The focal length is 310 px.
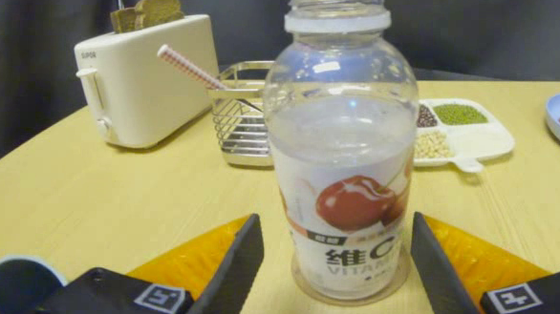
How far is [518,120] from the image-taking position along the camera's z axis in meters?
0.329

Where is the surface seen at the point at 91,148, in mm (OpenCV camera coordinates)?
(-308, 2, 442)

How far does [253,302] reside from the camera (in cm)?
19.1

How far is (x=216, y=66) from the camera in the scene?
0.517 m

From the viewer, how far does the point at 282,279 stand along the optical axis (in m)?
0.206

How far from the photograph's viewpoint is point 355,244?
0.136 metres

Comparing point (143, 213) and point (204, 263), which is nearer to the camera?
point (204, 263)

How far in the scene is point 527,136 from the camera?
0.296 m

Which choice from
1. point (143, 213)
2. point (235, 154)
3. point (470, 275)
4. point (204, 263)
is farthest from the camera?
point (235, 154)

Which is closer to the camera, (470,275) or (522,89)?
(470,275)

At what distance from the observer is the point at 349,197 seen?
11.7 centimetres

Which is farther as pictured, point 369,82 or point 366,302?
point 366,302

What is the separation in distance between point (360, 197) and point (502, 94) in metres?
0.456

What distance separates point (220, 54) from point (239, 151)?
1.794 feet

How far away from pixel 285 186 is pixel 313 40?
6.9cm

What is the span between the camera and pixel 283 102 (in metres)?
0.111

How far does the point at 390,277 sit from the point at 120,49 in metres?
0.375

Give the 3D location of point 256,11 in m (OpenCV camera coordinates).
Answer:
(-0.070, -0.386, 0.668)

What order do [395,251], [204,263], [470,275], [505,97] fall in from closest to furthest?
[470,275] < [204,263] < [395,251] < [505,97]

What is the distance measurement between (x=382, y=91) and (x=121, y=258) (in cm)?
26.1

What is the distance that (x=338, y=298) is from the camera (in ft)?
0.577

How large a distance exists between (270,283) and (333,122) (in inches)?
6.09

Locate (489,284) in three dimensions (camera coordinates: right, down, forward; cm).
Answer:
(6.5, 5.5, 8.1)
